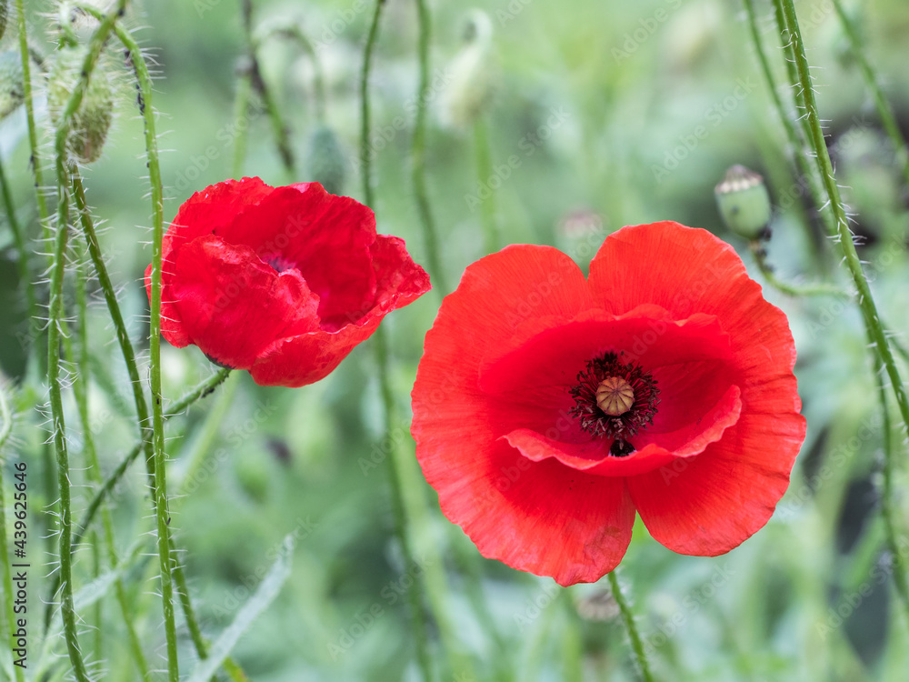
Q: Depth reading at the crinkled petal at (237,300)?
A: 245 mm
Q: Less than 100 mm from the camera: is that where the surface at (555,509) is?
A: no
Q: What's the as-the-crow-flies distance from the crinkled petal at (237,300) to the surface at (534,285)?
A: 55 mm
Q: Distance from the surface at (697,493) to the surface at (555,509)?
A: 26 mm
Q: Tell me the distance between the camera and the surface at (534,285).
A: 243 mm
